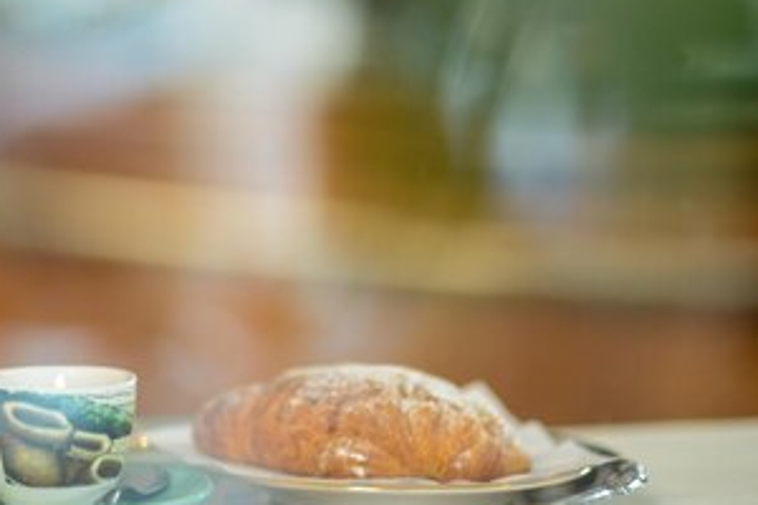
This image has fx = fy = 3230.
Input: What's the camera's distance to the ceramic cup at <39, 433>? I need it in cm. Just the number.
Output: 127.0
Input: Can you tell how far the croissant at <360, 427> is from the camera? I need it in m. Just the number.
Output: 1.242
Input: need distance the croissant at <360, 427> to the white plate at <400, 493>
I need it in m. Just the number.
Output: 0.031
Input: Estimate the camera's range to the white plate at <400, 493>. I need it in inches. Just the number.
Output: 48.3
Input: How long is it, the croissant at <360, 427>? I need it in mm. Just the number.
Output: 122
